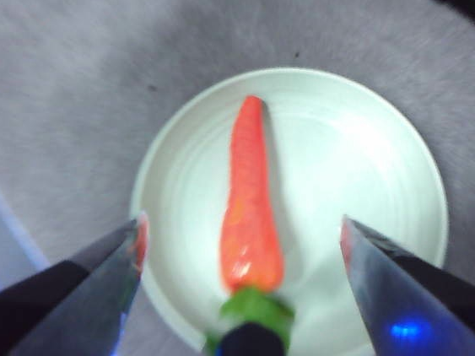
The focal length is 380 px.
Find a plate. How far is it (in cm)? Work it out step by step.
Position in the image: (346, 155)
Edges: (131, 212), (446, 212)
Size in pixels = 446 − 131 = 315 px
True size ≈ 20.8 cm
Depth = focal length × true size / size in pixels = 380 × 20.8 / 315 = 25.1 cm
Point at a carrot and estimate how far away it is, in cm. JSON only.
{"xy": [250, 254], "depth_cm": 22.4}
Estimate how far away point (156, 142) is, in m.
0.291
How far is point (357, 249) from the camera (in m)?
0.117
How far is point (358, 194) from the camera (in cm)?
26.1
